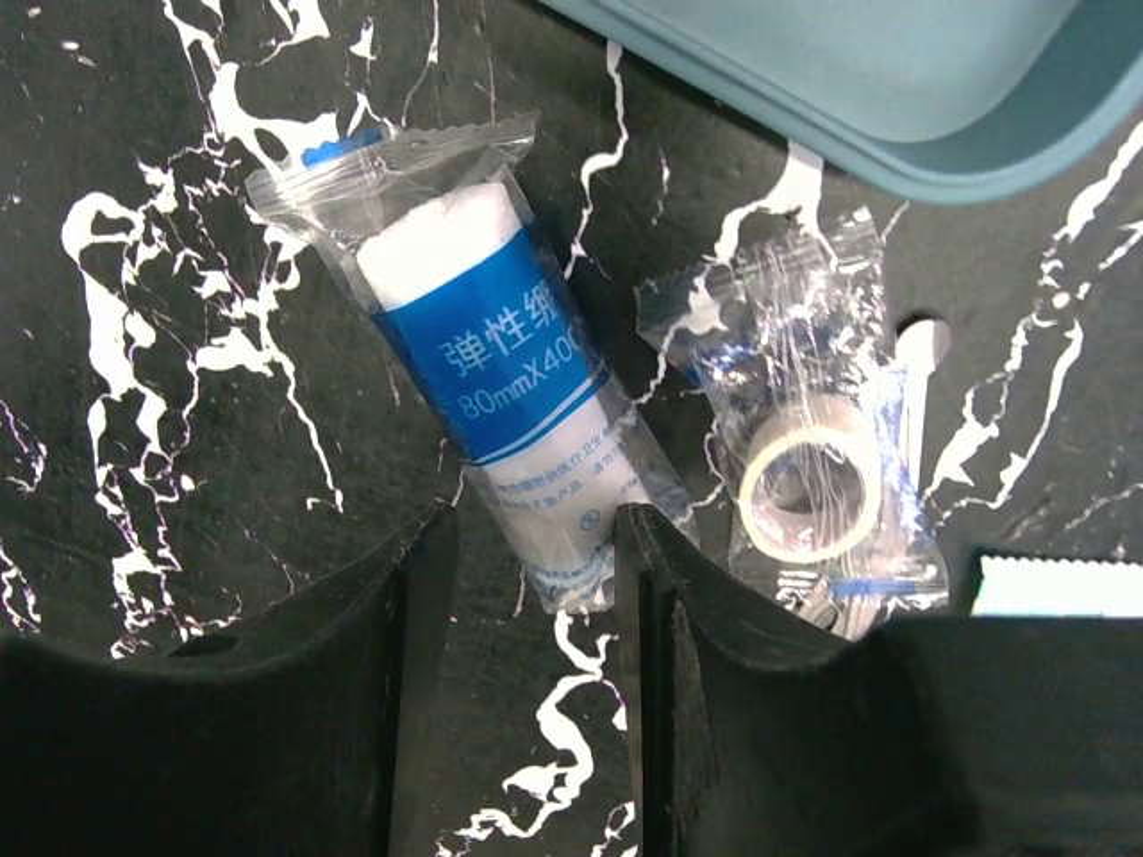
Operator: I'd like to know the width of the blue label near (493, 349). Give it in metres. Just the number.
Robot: 0.030
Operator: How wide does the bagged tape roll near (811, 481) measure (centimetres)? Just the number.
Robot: 2.7
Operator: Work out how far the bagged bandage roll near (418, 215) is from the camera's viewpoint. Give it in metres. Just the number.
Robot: 0.116
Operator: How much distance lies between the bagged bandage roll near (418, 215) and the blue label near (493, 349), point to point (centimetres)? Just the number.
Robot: 2.5
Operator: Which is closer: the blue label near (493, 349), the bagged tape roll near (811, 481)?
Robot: blue label
